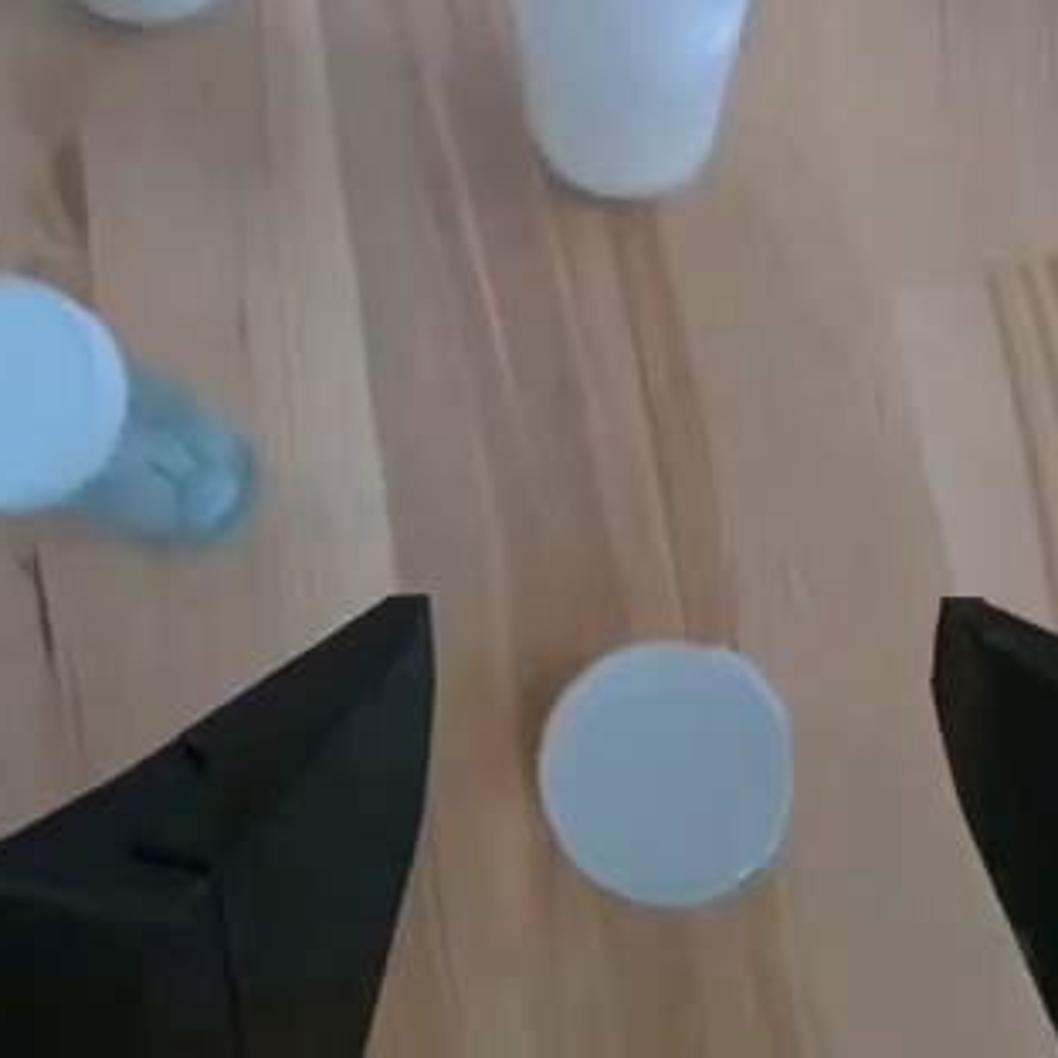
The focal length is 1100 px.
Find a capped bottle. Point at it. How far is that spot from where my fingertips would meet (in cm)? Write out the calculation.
Where the fingertips would meet: pixel (696, 640), depth ≈ 10.9 cm
Capped bottle: pixel (659, 771), depth ≈ 11.1 cm
Ahead = object depth - fingertip depth = 11.1 - 10.9 = 0.2 cm
Right of the fingertips ≈ -0.3 cm
Down from the fingertips ≈ 1.4 cm
Distance = sqrt(ahead^2 + right^2 + down^2) = sqrt(0.2^2 + (-0.3)^2 + 1.4^2) = 1.4 cm
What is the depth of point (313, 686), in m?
0.084
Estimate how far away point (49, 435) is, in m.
0.118
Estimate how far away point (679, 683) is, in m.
0.113
